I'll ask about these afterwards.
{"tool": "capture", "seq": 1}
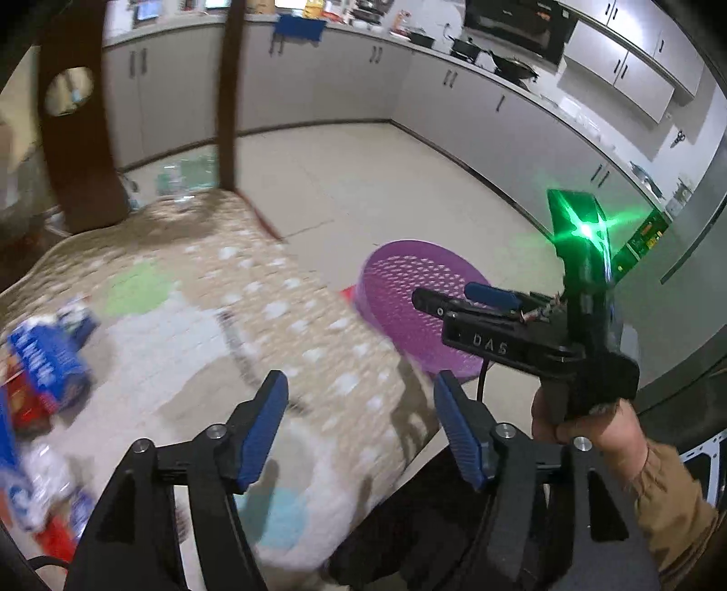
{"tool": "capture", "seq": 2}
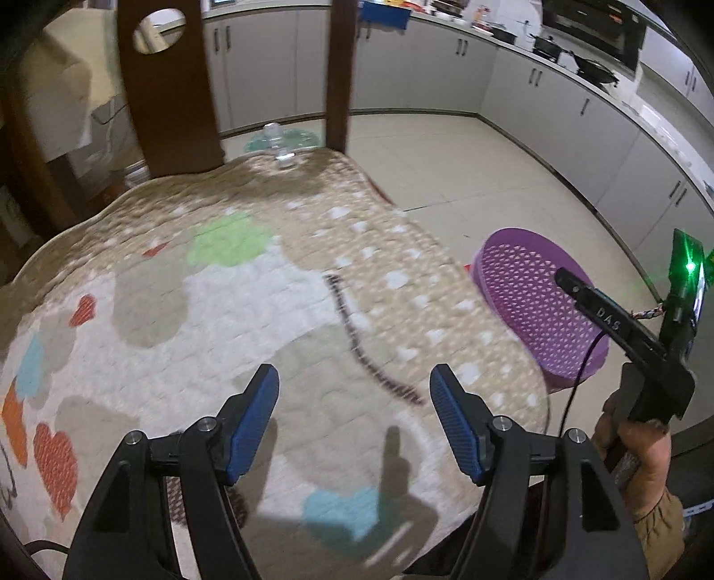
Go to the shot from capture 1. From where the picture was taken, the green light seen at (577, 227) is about 11.7 cm away.
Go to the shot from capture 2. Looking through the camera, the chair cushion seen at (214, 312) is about 19.7 cm away.
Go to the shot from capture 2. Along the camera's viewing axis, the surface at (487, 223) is 97.4 cm out.
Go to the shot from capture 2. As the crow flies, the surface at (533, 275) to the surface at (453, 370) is 27.9 cm.
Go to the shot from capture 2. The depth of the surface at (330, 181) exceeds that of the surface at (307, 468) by 15.7 cm.
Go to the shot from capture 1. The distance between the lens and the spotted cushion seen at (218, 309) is 24.0 cm.
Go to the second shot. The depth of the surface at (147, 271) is 21.6 cm.
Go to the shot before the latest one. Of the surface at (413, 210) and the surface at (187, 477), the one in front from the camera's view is the surface at (187, 477).
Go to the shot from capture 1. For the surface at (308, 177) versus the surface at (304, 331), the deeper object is the surface at (308, 177).
